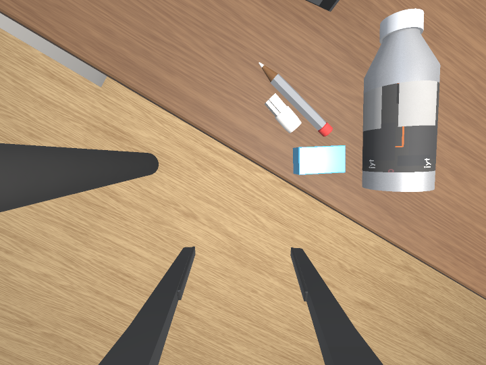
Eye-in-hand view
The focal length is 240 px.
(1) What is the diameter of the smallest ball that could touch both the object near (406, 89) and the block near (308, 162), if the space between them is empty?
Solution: 16 mm
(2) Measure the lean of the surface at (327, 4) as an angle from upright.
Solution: 0 deg
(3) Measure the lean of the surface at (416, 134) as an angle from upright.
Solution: 79 deg
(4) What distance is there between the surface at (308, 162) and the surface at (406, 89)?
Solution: 87 mm
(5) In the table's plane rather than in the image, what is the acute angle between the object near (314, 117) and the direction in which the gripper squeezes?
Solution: 42 deg
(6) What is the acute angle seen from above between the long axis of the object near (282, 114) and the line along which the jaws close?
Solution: 46 deg
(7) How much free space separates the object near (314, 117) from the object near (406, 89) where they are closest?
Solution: 25 mm
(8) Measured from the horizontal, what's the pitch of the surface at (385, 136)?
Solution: 56 deg
